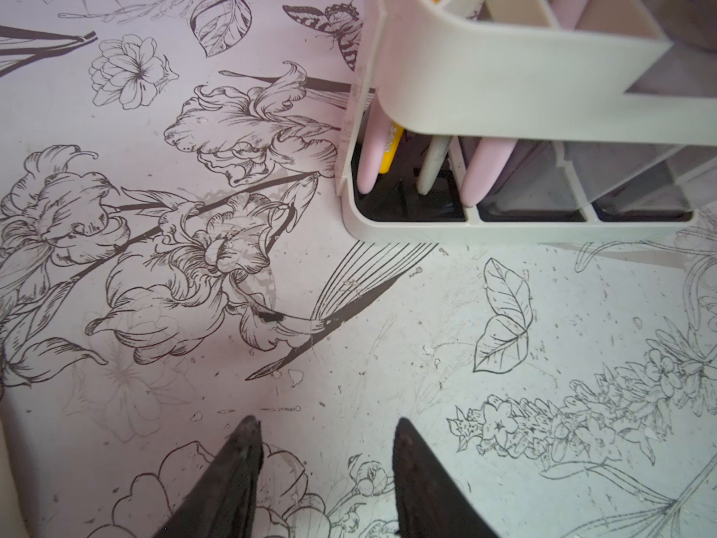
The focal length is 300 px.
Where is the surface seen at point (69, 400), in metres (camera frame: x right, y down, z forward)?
(-0.130, 0.055, 0.123)

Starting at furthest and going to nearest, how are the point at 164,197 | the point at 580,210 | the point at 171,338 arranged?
the point at 580,210 > the point at 164,197 > the point at 171,338

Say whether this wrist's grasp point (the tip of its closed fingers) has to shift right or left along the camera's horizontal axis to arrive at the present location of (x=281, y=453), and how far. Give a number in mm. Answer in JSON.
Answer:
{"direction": "left", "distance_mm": 26}

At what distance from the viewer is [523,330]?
183mm

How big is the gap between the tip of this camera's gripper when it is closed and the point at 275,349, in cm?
6.4

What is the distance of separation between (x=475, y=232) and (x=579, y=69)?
92 mm

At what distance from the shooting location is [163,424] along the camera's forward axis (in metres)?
0.13

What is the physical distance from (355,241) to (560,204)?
0.12m

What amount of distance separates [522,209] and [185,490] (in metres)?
0.21

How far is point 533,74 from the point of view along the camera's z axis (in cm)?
9.6

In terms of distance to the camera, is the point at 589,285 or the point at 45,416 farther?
the point at 589,285

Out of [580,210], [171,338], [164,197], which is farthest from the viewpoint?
[580,210]

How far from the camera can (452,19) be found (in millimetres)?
82

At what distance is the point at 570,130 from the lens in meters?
0.12

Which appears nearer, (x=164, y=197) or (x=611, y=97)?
(x=611, y=97)

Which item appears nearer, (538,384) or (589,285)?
(538,384)

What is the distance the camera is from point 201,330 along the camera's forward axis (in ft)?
0.47

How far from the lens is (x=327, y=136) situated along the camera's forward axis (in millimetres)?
201

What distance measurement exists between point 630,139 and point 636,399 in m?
0.14

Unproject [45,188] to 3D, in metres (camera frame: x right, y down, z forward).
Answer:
(-0.175, -0.042, 0.150)

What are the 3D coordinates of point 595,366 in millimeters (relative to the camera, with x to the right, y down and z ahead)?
(131, 51, 185)

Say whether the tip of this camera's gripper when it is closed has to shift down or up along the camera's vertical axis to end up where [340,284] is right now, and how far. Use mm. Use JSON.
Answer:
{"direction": "up", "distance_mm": 41}

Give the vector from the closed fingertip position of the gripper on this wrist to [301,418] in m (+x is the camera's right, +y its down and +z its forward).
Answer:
(-0.018, 0.018, 0.047)

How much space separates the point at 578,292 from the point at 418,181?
0.388ft

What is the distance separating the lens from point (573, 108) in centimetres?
10.9

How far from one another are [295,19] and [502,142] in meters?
0.20

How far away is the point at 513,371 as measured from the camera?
173mm
